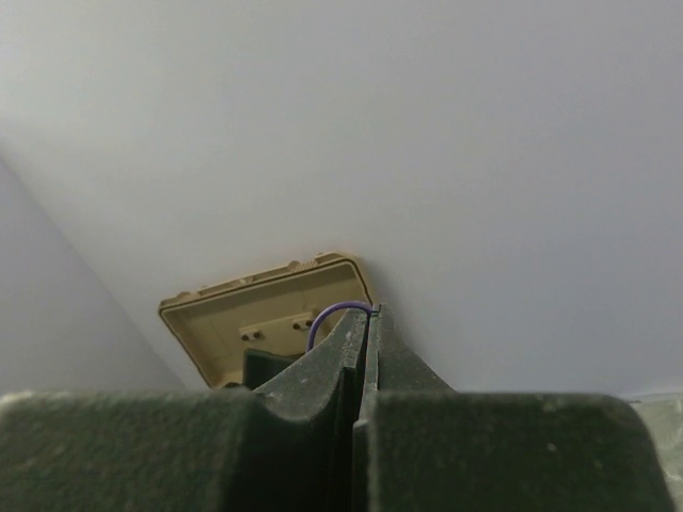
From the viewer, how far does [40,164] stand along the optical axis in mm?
891

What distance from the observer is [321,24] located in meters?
0.603

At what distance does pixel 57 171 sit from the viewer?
0.886 meters

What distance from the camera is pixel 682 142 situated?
1.754ft

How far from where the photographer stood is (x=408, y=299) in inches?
31.31

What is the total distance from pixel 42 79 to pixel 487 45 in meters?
0.701

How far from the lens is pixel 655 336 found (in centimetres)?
68.2

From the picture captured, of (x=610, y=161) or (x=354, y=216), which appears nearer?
(x=610, y=161)

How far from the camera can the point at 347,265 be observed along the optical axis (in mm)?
764

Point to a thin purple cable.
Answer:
(349, 305)

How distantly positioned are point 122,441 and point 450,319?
0.790 meters

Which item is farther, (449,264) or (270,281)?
(270,281)

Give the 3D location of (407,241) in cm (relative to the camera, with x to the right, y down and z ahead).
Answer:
(10.6, -2.3, 73.5)

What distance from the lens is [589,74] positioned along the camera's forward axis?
53.3 centimetres

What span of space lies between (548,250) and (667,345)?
0.842ft

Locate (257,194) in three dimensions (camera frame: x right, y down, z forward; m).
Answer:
(-0.135, -0.100, 0.775)

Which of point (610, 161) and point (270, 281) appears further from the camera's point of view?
point (270, 281)

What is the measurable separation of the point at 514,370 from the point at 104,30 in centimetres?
85.3
